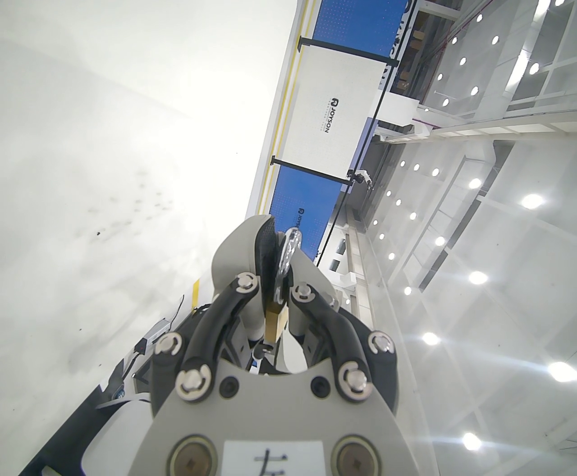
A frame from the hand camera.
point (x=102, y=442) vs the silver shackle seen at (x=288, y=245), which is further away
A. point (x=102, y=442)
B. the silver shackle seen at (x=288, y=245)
A.

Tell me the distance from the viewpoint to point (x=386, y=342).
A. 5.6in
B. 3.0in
B.

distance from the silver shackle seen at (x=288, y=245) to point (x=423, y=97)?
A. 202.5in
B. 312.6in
B.

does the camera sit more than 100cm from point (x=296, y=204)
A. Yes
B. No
A.

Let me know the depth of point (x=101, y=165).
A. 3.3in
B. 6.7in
B.

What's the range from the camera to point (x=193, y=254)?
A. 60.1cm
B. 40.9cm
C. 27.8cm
B.

